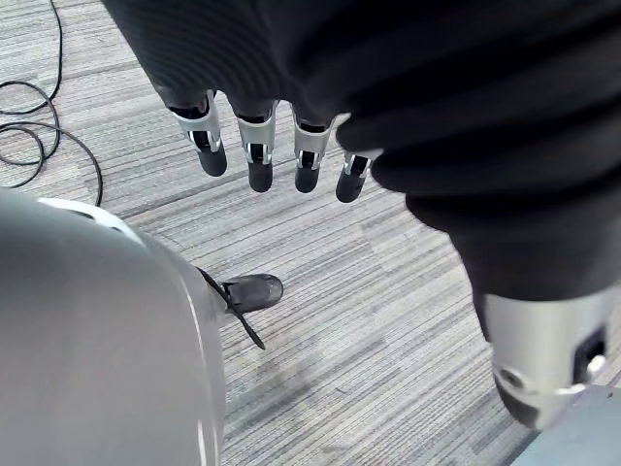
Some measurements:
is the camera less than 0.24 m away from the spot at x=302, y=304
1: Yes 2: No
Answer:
2
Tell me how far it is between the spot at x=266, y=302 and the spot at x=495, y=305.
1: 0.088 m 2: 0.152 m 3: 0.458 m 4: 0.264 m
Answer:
3
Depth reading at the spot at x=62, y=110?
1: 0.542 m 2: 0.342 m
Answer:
1
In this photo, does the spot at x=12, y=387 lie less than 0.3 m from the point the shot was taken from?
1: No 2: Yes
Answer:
2
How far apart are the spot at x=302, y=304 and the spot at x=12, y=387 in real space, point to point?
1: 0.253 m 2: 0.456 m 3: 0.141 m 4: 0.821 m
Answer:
2
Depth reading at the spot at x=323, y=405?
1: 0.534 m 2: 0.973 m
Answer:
1
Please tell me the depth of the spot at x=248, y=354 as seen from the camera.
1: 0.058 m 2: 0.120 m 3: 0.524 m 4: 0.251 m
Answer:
3
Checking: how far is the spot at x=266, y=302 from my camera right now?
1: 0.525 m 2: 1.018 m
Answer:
1
